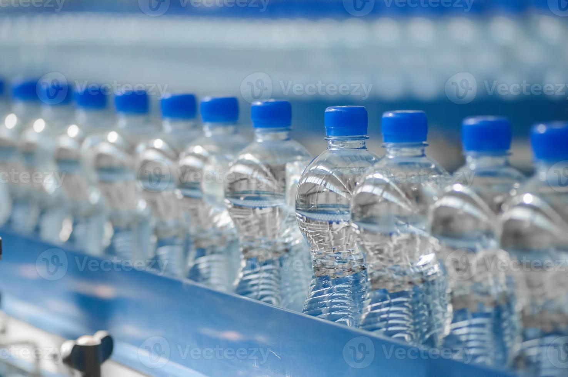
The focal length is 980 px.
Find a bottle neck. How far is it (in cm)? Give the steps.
Position in the image: (486, 159)
Endpoints: (465, 160), (508, 158)
Span in pixels = sqrt((508 - 465)**2 + (160 - 158)**2) = 43 px
True span ~ 2.7 cm
Distance from the camera = focal length * true span / span in pixels = 980 * 2.7 / 43 = 61.5 cm
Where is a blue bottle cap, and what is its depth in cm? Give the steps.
Position in the image: (486, 134)
Endpoints: (461, 134), (511, 133)
Span in pixels = sqrt((511 - 461)**2 + (134 - 133)**2) = 50 px
True span ~ 3.0 cm
Distance from the camera = focal length * true span / span in pixels = 980 * 3.0 / 50 = 58.8 cm
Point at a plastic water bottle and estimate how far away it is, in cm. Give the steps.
Position in the image: (478, 244)
Endpoints: (478, 361), (480, 116)
Span in pixels = sqrt((480 - 478)**2 + (361 - 116)**2) = 245 px
True span ~ 15.6 cm
Distance from the camera = focal length * true span / span in pixels = 980 * 15.6 / 245 = 62.4 cm
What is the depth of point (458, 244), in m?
0.640
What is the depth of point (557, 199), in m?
0.580
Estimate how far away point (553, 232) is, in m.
0.582
